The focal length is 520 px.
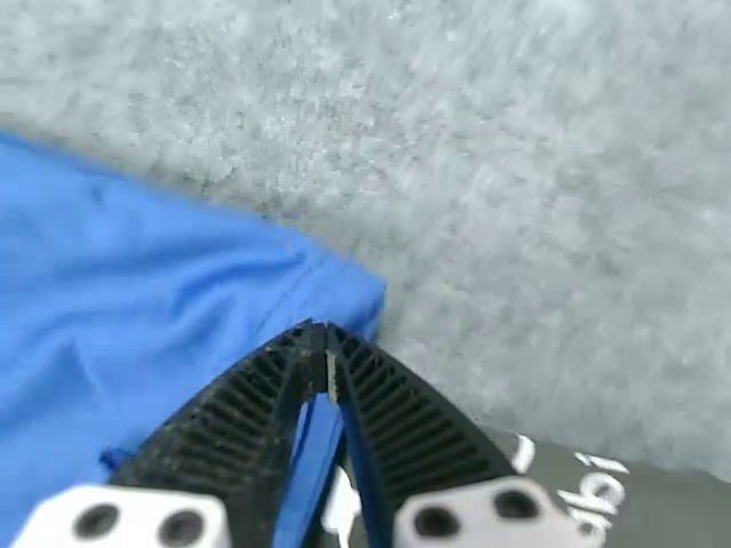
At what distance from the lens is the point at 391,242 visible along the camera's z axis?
17.0 cm

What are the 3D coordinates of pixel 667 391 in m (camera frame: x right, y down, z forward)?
(0.117, 0.047, 0.198)

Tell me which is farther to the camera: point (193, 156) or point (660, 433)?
point (660, 433)

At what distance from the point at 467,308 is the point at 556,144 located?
62 millimetres

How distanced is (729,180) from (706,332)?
57mm

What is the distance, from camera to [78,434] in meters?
0.139

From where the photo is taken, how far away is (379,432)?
0.096 metres

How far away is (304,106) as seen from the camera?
157 millimetres

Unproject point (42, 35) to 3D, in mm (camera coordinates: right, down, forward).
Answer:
(-87, -64, 143)

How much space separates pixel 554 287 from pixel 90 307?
14.5cm

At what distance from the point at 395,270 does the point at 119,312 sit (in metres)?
0.084

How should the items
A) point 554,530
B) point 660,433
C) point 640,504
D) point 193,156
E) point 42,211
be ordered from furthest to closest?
point 660,433 > point 640,504 > point 193,156 > point 42,211 > point 554,530

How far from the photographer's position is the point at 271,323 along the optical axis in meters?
0.146

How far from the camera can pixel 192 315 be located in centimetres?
14.2

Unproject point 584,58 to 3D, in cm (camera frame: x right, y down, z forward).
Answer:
(7.2, -6.6, 16.6)

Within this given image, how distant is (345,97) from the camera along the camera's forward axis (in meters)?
0.158

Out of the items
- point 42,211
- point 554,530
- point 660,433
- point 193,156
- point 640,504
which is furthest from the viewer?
point 660,433

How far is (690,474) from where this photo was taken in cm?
18.7

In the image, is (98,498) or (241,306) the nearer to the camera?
(98,498)

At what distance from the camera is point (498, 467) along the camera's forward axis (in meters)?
0.086

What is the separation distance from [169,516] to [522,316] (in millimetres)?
139

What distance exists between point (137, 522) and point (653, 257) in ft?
0.591
